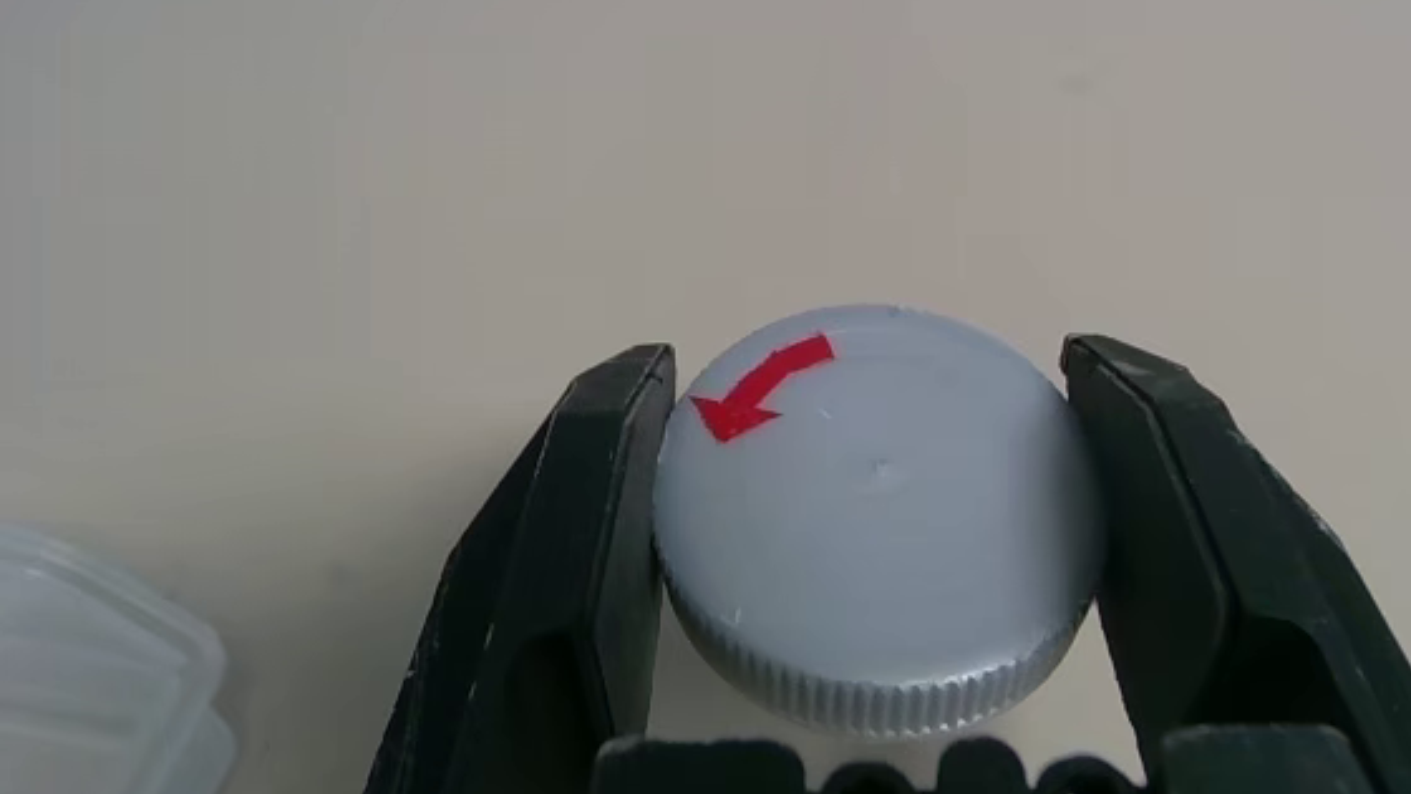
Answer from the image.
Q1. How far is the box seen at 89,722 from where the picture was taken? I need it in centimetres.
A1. 14.6 centimetres or so.

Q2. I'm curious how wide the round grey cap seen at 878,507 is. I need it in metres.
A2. 0.048 metres, roughly.

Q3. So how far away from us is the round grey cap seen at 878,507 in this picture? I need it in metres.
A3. Depth: 0.106 metres.

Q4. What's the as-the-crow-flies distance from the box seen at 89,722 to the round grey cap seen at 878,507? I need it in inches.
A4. I get 5.0 inches.

